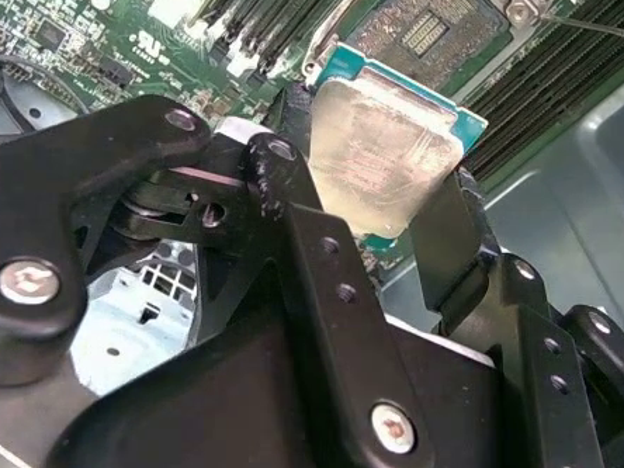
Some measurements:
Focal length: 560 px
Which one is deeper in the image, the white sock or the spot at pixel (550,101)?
I can't find the white sock in this picture.
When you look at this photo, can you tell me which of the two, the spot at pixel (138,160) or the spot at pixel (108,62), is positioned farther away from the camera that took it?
the spot at pixel (108,62)
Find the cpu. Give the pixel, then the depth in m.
(381,144), 0.14 m
